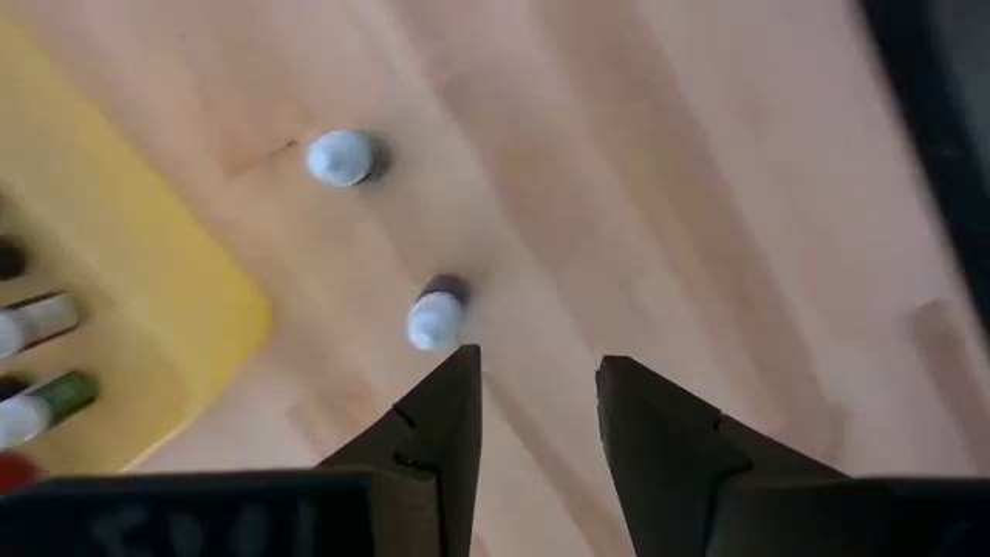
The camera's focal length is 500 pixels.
Q1. If the image is turned a quarter turn clockwise, does the bottle seen at (39, 317) end up higher or lower than the white cap seen at (430, 327)?
A) higher
B) lower
A1. A)

Q2. If this photo were flipped left to right, which half would the bottle seen at (39, 317) appear in, left or right?
A) right
B) left
A2. A)

Q3. Viewed in portrait after an anticlockwise quarter-turn, does the yellow tray seen at (174, 330) lie toward the bottom or top?
A) top
B) bottom
A3. B)

Q4. Relative to the yellow tray seen at (174, 330), is steering to the left a move away from or toward it?
A) toward
B) away from
A4. A)

